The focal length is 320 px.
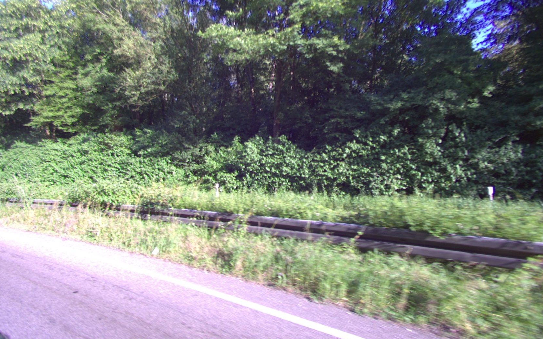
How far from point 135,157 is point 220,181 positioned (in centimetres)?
1197

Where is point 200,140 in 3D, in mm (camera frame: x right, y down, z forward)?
(-5291, -2133, 23896)

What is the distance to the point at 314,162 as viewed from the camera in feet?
58.7

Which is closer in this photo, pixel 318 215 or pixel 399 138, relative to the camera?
pixel 318 215

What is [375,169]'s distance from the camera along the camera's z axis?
49.7 ft

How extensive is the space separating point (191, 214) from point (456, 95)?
1185cm

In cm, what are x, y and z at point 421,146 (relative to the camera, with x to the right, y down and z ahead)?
(647, -97, 1446)

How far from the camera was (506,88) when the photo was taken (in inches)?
635

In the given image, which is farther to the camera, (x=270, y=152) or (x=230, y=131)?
(x=230, y=131)

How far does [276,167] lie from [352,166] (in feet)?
14.9

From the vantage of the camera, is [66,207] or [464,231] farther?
[66,207]

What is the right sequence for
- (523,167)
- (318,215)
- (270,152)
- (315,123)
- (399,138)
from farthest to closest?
(315,123)
(270,152)
(399,138)
(523,167)
(318,215)

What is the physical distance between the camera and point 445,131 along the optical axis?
1428cm

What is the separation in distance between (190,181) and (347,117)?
11.4 metres

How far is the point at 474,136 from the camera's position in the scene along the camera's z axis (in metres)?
13.0

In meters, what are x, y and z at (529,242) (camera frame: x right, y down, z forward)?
(2.53, 0.70, 3.32)

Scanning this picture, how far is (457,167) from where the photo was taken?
43.9 ft

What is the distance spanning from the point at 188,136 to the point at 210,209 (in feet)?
65.8

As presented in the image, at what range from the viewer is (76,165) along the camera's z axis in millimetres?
28274

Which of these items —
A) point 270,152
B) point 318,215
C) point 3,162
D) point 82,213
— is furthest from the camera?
point 3,162

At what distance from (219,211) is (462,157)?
11.0 m

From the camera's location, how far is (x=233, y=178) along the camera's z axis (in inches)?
803

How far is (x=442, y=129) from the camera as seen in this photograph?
47.0 feet
